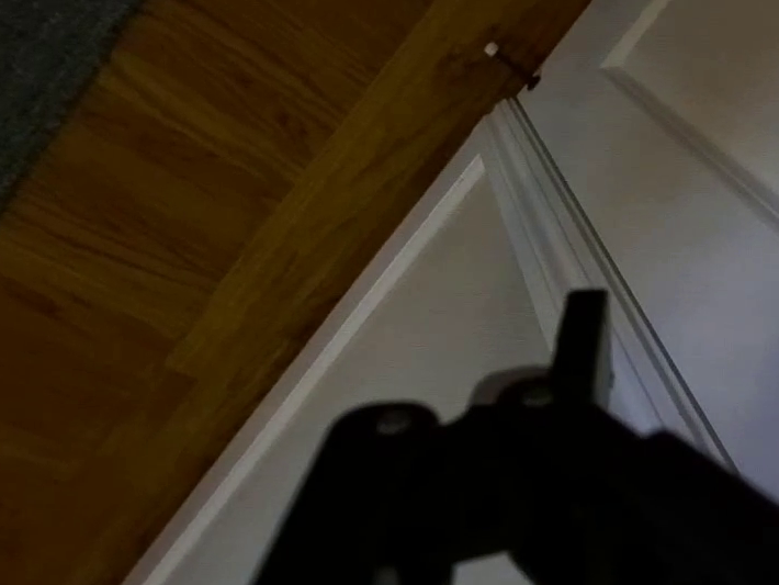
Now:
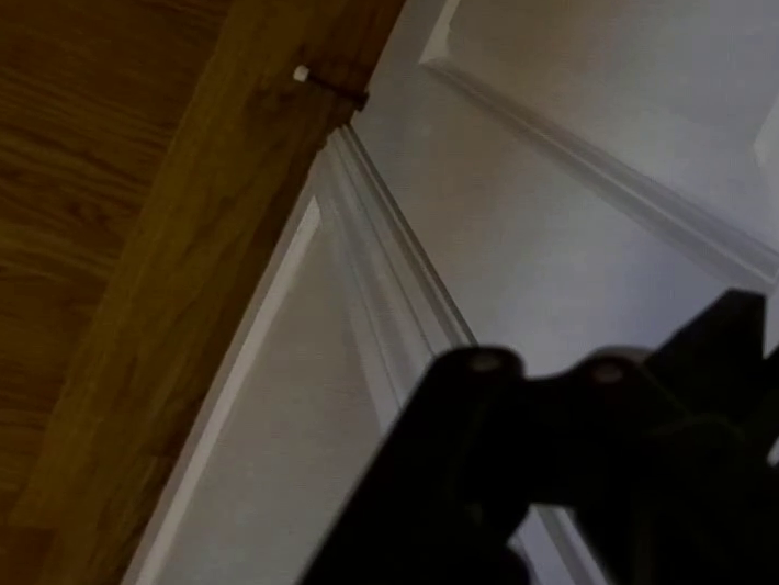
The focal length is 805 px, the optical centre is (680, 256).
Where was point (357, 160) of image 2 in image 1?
[526, 134]
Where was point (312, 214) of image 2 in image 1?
[475, 169]
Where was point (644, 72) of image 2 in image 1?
out of view
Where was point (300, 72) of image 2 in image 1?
[490, 48]
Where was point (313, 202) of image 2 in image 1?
[477, 159]
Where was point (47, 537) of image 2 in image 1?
[188, 384]
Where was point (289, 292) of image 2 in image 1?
[440, 229]
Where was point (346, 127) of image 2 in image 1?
[513, 101]
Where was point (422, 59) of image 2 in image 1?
[603, 65]
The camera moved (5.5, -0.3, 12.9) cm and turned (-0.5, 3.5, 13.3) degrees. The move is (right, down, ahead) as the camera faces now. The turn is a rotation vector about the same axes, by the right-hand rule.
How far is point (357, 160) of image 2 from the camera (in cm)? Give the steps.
In image 1: (526, 134)
Lens distortion: small
Without the rotation = (526, 134) rotated by (0.5, -3.5, -13.3) degrees = (449, 170)
Disparity in x = 449 − 357 = 92 px
Pixels from centre = 449 − 680 = -231 px
Depth = (focal length × move right − pixels from centre × move ahead) ÷ disparity = (805 × 5.5 − (-231) × 12.9) ÷ 92 = (4427.5 − (-2979.9)) ÷ 92 = 7407.4 ÷ 92 = 80.5 cm
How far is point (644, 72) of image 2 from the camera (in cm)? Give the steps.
In image 1: out of view, so can't triangulate
Depth by eye ≈ 39.3 cm
